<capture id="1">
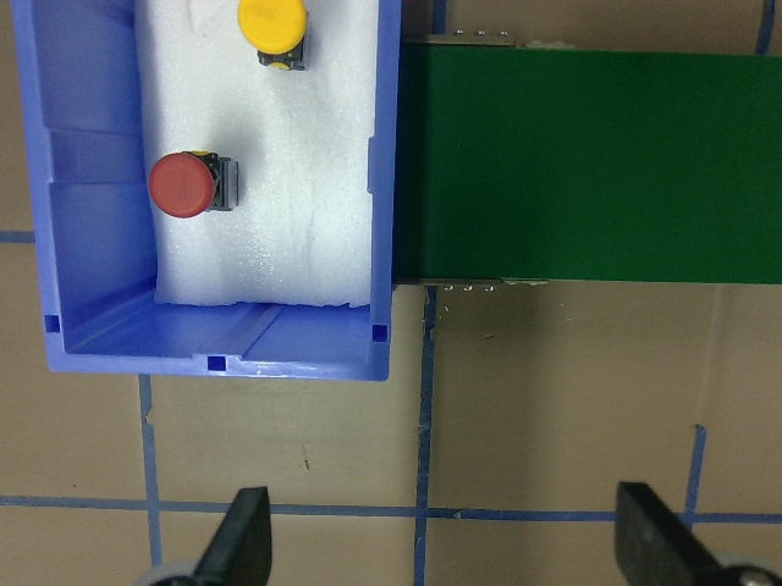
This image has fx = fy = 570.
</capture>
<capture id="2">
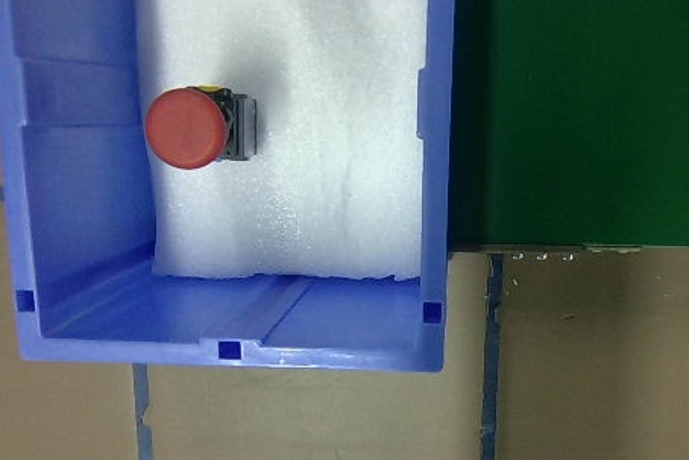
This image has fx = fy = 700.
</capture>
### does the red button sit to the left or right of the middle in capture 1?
left

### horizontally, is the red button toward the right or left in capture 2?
left

